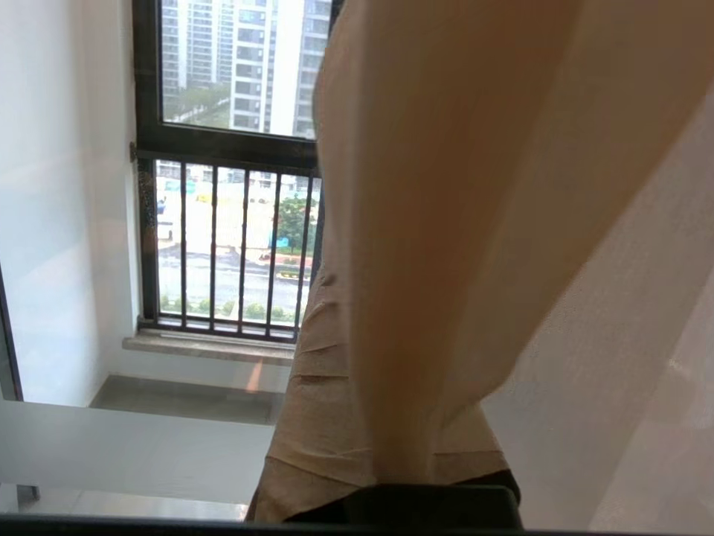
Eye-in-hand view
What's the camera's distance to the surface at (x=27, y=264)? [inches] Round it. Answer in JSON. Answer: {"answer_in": 52}
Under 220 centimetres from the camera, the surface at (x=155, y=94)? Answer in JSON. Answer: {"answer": true}
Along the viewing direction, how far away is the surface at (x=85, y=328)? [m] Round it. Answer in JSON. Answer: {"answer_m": 1.73}
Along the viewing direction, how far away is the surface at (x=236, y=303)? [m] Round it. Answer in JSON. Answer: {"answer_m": 1.98}
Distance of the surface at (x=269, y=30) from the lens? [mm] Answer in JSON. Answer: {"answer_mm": 1637}
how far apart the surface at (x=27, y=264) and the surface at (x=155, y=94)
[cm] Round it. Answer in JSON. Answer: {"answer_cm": 74}
